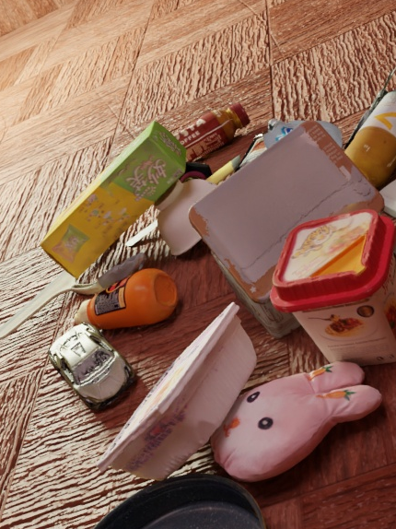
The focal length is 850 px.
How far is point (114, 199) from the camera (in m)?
1.126
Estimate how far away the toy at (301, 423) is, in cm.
77.2
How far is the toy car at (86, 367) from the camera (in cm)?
99.4
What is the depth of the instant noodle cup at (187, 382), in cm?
80.0
